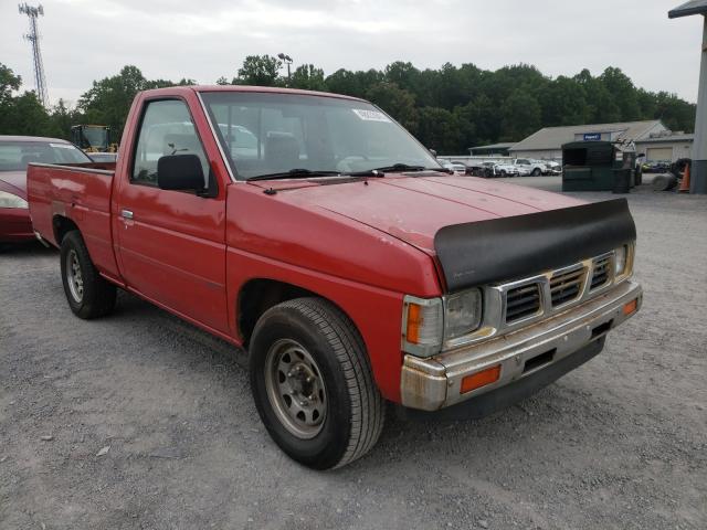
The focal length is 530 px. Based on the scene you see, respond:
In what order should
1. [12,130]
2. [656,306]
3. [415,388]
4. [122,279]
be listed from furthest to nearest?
[12,130] > [656,306] > [122,279] > [415,388]

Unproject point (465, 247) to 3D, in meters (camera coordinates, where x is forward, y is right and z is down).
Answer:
(2.12, 0.44, -0.07)

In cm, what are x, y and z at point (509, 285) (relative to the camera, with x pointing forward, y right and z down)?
(224, 66, 9)

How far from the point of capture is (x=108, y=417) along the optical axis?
3.13m

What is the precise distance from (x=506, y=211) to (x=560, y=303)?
513 millimetres

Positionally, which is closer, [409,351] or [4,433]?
[409,351]

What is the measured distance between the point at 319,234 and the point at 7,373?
2.78 m

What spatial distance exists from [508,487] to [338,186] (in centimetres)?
175

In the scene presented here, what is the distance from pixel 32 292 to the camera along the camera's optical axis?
19.4 feet

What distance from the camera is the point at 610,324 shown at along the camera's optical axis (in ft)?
9.23

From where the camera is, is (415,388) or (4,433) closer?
(415,388)

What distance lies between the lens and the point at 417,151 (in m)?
3.99

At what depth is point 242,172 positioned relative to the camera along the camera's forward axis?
2992 mm

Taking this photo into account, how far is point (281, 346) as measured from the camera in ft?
8.82

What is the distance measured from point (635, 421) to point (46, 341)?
4334 millimetres

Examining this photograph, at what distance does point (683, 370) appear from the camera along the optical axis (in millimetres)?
3723

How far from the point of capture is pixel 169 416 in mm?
3154

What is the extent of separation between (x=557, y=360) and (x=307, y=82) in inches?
2956

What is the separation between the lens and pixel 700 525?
2246 mm

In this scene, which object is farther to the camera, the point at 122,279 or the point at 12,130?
the point at 12,130

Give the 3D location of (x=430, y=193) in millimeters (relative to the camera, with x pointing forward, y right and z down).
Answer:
(2918, 419, -389)

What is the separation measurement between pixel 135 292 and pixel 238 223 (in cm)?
169

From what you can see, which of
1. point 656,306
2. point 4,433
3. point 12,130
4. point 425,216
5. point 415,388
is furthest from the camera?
point 12,130
